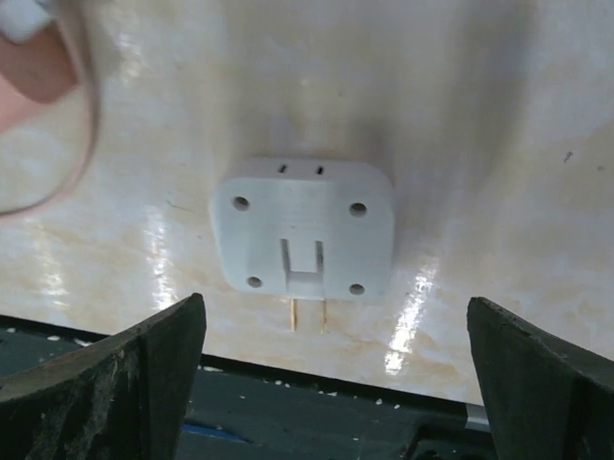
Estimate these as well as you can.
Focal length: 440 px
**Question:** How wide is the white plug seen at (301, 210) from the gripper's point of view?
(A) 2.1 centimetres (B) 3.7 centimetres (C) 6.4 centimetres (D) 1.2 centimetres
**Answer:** (C)

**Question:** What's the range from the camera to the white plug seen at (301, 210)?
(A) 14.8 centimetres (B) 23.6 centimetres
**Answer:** (A)

